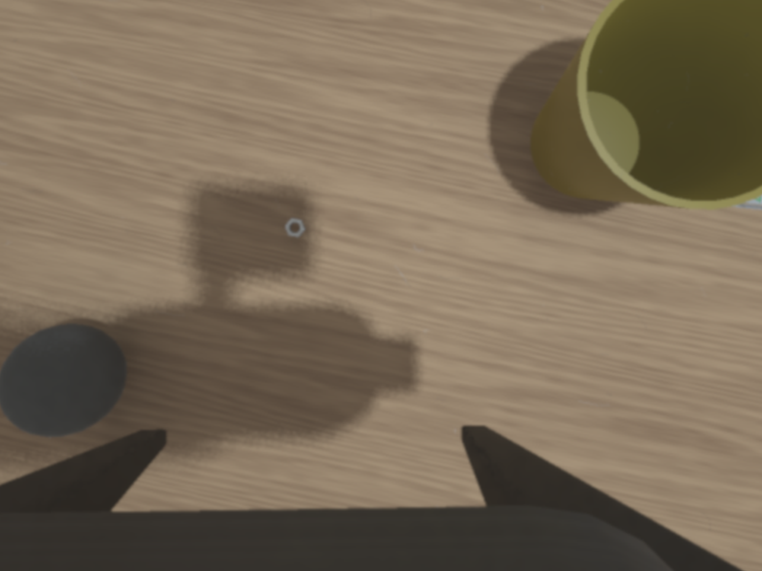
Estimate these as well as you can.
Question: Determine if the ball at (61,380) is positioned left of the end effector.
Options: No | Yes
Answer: Yes

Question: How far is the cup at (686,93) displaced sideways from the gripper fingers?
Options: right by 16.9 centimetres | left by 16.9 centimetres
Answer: right by 16.9 centimetres

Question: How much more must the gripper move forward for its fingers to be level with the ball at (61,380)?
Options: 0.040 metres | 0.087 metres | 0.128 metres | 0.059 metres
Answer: 0.087 metres

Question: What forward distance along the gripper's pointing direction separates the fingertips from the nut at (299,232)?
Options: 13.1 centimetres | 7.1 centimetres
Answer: 13.1 centimetres

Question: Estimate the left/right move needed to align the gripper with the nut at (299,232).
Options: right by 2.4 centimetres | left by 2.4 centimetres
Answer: left by 2.4 centimetres

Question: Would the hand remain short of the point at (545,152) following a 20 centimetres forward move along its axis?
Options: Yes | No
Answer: No

